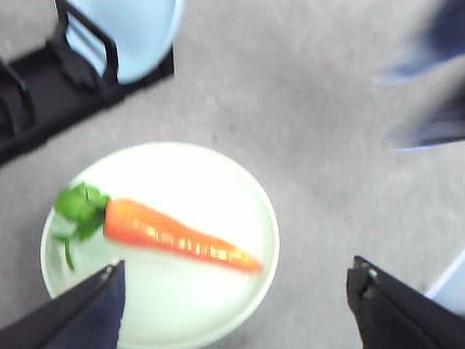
Say whether the arm needs to shift left or right to align with the plate at (178, 317).
A) left B) right
=> A
Estimate the camera's range to the plate at (178, 317).
A) 40.4 centimeters B) 22.8 centimeters C) 71.6 centimeters D) 12.9 centimeters
=> A
